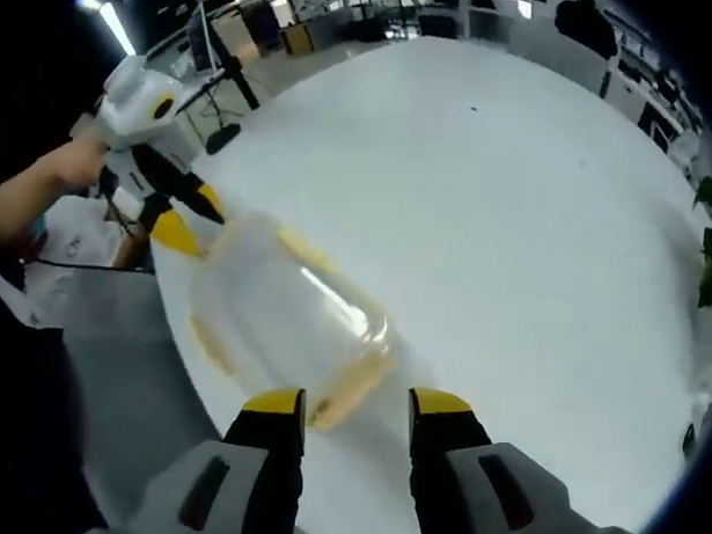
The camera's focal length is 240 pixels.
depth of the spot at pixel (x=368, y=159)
approximately 31.4 cm
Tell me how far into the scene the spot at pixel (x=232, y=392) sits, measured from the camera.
approximately 21.7 cm
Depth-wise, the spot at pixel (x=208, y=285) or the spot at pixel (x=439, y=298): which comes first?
the spot at pixel (x=439, y=298)
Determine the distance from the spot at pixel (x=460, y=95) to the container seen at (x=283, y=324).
approximately 49.5 cm
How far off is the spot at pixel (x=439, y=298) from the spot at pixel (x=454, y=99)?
approximately 38.7 cm
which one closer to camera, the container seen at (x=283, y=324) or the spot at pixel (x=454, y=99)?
the container seen at (x=283, y=324)
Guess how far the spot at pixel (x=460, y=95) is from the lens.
approximately 35.9 cm
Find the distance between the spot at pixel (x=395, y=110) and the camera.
approximately 36.3 cm
